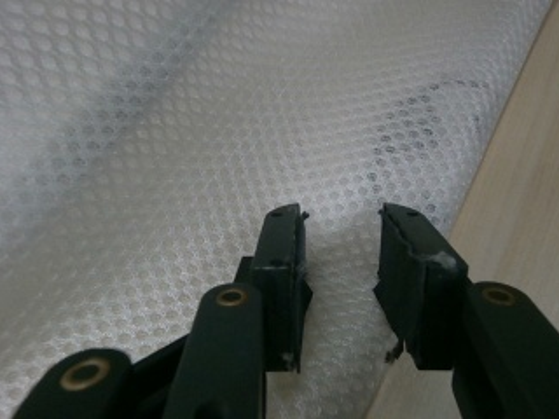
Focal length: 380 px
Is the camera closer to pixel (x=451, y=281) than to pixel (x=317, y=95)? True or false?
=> true
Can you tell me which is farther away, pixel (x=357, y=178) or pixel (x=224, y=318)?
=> pixel (x=357, y=178)
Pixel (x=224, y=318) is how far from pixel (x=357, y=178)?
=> 6.7 centimeters
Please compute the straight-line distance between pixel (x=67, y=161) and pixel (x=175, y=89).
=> 4.4 centimeters
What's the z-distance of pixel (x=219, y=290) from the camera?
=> 7.2 centimeters
